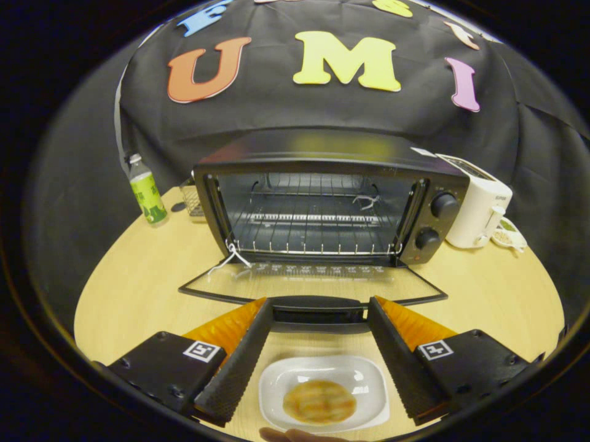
Between the white toaster at (477, 209) and the surface at (168, 136), which is at greater depth? Reply in plain English. Answer: The surface at (168, 136), I'd say.
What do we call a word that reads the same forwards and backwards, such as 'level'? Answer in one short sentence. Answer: It is called a palindrome.
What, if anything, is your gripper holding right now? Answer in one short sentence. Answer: My gripper isn't holding anything; its jaws are open.
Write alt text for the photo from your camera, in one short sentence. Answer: A fisheye view of a tabletop with an appliance, a white dish of food and colourful letters on a black backdrop.
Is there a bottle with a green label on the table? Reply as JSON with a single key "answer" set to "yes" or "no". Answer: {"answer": "yes"}
Can you tell if the black toaster oven at (327, 202) is closer to the camera than the surface at (407, 228)? Reply YES or NO. Answer: NO
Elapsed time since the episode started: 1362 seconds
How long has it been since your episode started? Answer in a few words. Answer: 1362 seconds
